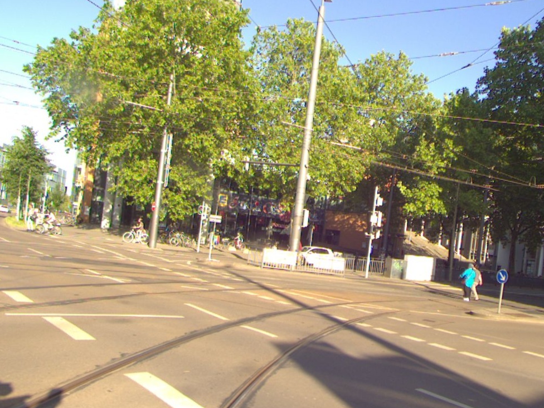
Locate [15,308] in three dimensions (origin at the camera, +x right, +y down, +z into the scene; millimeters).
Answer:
(-3851, 1542, 8657)

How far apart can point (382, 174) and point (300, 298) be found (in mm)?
38168

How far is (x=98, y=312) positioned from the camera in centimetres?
911

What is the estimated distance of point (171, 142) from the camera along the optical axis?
128ft

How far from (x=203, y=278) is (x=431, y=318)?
7.63 meters

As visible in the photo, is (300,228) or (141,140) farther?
(141,140)

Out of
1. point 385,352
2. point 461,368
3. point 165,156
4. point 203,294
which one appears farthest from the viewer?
point 165,156

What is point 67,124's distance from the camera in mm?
44108

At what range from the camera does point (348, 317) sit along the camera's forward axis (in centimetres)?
1201

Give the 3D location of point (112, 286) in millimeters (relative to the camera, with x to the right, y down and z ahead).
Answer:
(-3669, 1864, 13098)

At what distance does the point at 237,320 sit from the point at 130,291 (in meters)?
3.61

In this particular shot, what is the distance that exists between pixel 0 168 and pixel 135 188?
30.4m

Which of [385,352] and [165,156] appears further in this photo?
[165,156]

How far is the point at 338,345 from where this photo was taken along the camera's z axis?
27.6ft

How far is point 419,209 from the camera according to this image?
33.4 meters

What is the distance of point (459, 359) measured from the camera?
8518 mm

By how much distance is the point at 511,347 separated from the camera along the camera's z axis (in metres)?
10.5

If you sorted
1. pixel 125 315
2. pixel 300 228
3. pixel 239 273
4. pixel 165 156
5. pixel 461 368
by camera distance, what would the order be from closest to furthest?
pixel 461 368 → pixel 125 315 → pixel 239 273 → pixel 300 228 → pixel 165 156

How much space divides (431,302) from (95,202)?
55.2 metres

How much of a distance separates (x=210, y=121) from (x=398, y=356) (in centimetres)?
3424

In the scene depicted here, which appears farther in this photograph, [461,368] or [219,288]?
[219,288]

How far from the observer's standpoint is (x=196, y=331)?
8.23 meters

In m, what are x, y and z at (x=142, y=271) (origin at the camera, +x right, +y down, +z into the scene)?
(-4.07, 2.09, 17.84)
